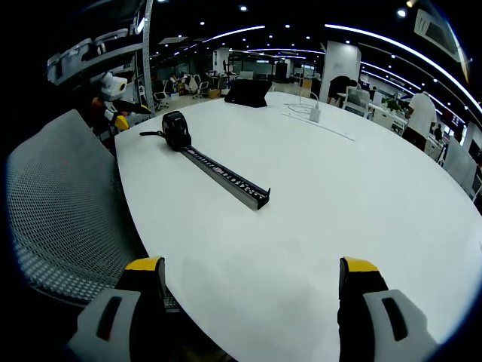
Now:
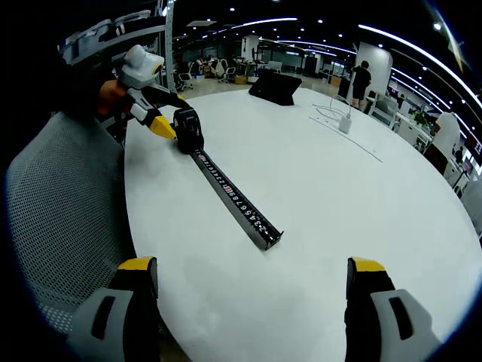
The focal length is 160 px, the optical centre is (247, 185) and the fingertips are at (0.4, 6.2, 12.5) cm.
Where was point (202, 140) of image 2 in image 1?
[190, 138]
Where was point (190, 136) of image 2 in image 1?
[178, 135]
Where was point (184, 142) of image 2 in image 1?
[172, 141]
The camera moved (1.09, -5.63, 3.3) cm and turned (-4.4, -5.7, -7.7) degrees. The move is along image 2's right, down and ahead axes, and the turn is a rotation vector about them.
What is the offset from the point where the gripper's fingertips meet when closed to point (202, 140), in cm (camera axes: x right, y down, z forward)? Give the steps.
Same point in image 1: (190, 138)
Lens distortion: too large to triangulate
Depth by eye ≈ 31.3 cm
Right of the camera ≈ -9.2 cm
Down from the camera ≈ -9.2 cm
Offset = (right, down, depth) - fingertips = (-9.2, -9.2, 31.3) - (0.4, 6.2, 12.5) = (-9.6, -15.4, 18.8) cm
Is that point where the fingertips would close? no
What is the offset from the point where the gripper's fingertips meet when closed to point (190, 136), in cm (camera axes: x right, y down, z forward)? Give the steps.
Same point in image 1: (178, 135)
Lens distortion: too large to triangulate
Depth by eye ≈ 29.3 cm
Right of the camera ≈ -11.3 cm
Down from the camera ≈ -9.6 cm
Offset = (right, down, depth) - fingertips = (-11.3, -9.6, 29.3) - (0.4, 6.2, 12.5) = (-11.7, -15.8, 16.8) cm
Is that point where the fingertips would close? no
